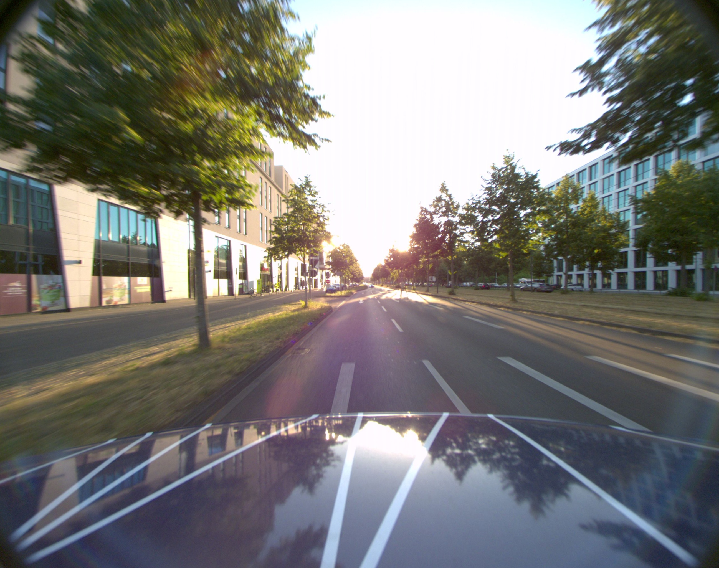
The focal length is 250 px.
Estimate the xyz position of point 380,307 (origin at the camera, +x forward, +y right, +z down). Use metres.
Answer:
(16.99, 1.36, 1.38)

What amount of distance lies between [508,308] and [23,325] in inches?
851

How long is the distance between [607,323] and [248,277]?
36.3 meters

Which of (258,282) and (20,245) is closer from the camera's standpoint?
(20,245)

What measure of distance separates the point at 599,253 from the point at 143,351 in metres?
44.4

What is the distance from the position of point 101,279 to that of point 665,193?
34939mm

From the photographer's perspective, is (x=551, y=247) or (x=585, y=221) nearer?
(x=585, y=221)

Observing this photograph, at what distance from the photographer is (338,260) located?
3267 cm

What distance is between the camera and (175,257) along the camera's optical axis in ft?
71.4

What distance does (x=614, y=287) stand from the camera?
4367 cm

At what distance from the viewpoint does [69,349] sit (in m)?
7.15

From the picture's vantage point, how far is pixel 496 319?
415 inches

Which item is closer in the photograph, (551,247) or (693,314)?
(693,314)

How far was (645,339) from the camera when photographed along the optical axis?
640 centimetres

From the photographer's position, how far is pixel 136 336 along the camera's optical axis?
8.90 metres

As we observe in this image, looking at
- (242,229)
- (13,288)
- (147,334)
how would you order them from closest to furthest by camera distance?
(147,334)
(13,288)
(242,229)

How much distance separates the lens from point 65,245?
13.8 m

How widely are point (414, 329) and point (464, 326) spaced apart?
75.6 inches

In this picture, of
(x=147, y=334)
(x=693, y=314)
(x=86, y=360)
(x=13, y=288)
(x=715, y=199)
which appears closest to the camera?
(x=86, y=360)

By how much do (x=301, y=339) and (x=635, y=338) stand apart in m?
8.92

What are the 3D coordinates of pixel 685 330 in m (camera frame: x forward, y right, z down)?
(6.91, 8.89, 1.18)

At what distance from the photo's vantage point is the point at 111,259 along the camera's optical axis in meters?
16.4

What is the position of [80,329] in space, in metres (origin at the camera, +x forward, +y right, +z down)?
(9.94, -11.04, 1.68)
